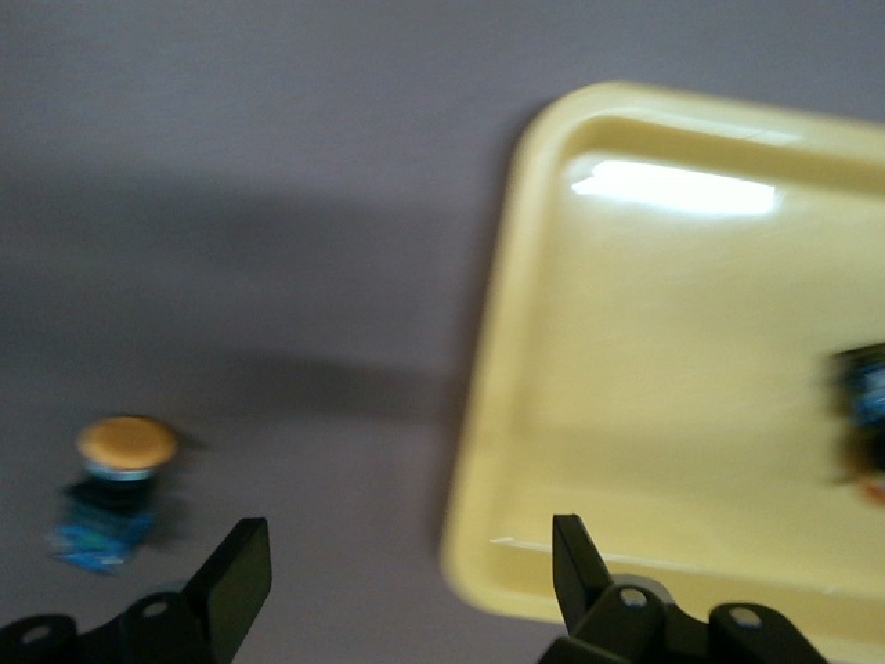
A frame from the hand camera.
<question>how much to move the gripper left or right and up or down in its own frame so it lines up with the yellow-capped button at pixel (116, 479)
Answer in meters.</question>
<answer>left by 0.154 meters / down by 0.025 meters</answer>
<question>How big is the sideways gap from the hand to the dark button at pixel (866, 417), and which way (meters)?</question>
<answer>right by 0.224 meters</answer>
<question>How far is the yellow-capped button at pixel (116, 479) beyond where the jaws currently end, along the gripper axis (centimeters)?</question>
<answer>~10.3 centimeters</answer>
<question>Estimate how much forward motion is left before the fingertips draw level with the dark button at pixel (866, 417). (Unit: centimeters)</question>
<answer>~10.3 centimeters</answer>
